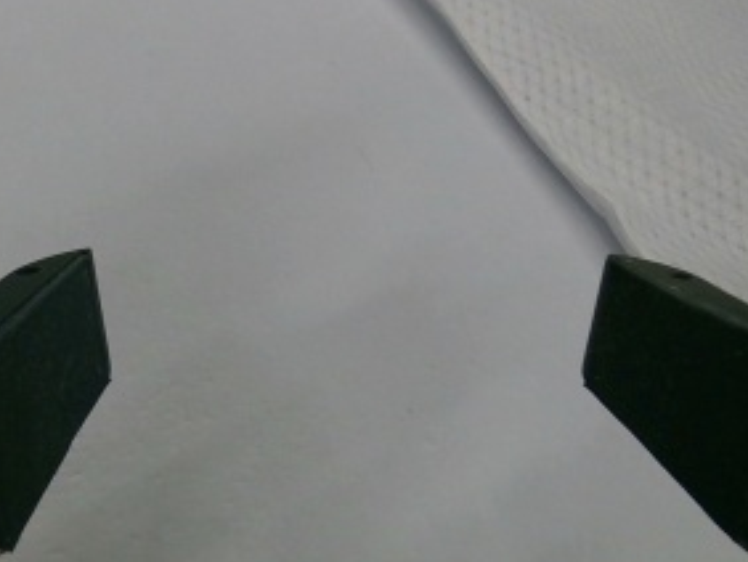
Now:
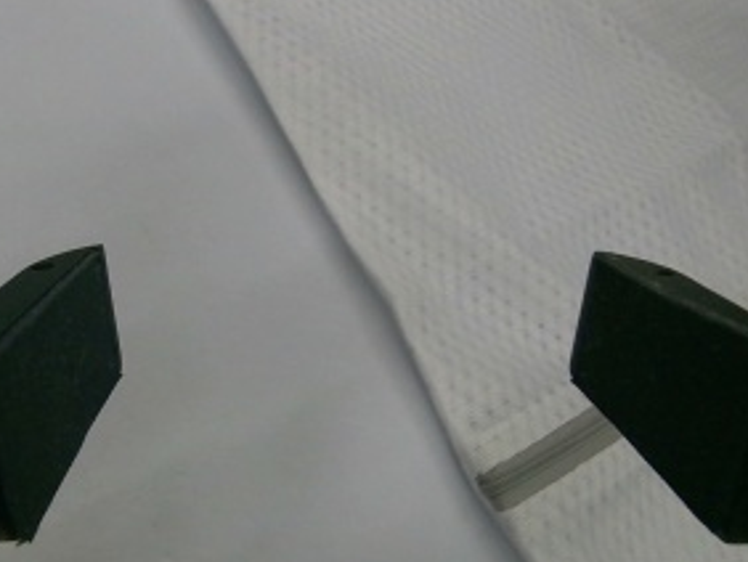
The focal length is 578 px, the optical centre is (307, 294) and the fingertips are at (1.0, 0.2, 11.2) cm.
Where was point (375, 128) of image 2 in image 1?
[588, 75]
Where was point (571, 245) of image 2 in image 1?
out of view
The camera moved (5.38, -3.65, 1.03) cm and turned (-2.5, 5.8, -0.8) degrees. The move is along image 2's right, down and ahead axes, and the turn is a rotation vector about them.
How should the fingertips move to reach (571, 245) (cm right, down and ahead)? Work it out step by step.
In image 1: out of view, so can't triangulate
Estimated depth ≈ 22.4 cm
Right of the camera = (x − centre x) × depth / focal length = (571 − 307) × 22.4 / 578 = 10.2 cm
Down from the camera = (y − centre y) × depth / focal length = (245 − 294) × 22.4 / 578 = -1.9 cm
Offset = (right, down, depth) − fingertips = (10.2, -1.9, 22.4) − (1.0, 0.2, 11.2) = (9.2, -2.1, 11.2) cm
Between the fingers? no
